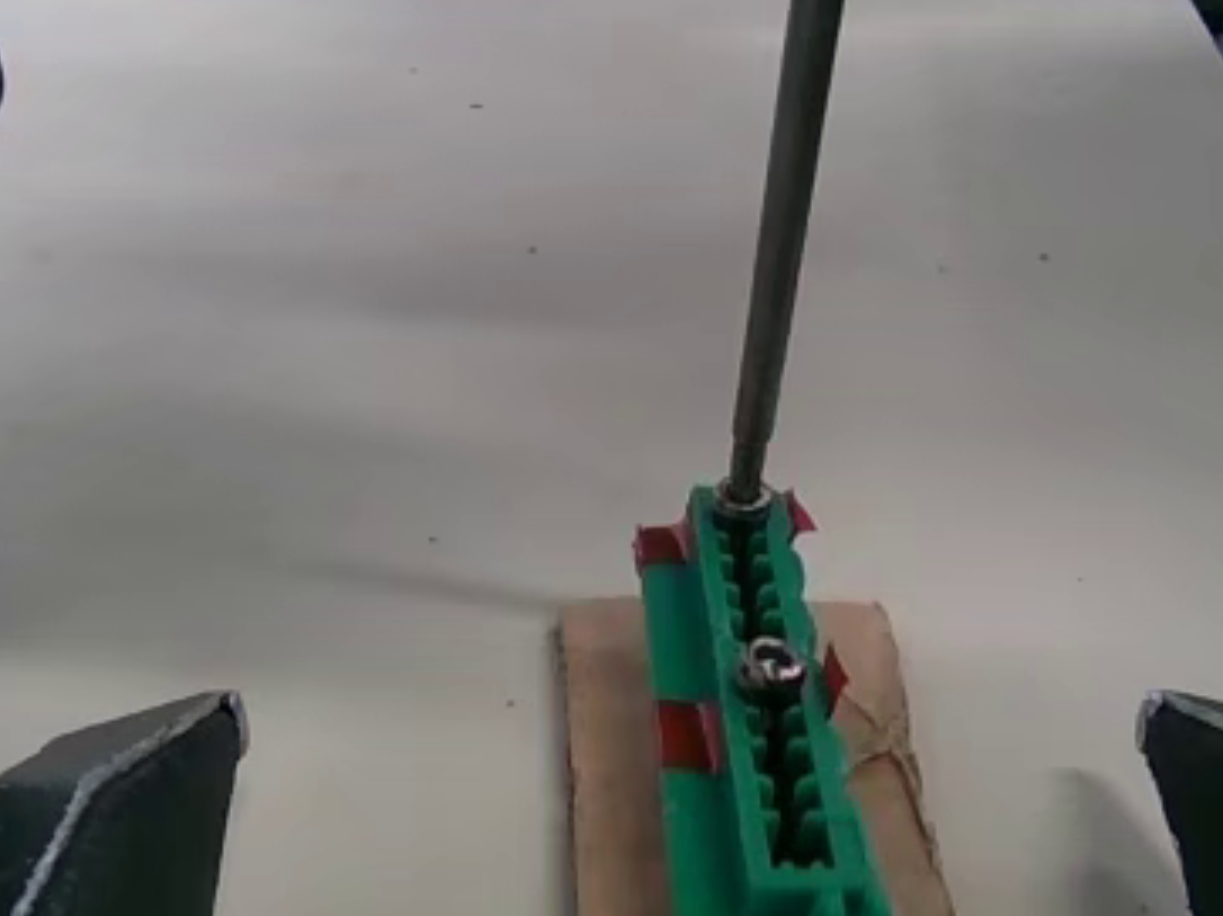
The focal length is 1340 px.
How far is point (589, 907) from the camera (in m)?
0.099
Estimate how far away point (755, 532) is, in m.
0.108
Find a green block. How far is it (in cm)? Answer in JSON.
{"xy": [775, 880], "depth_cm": 8.7}
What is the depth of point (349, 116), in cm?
20.7
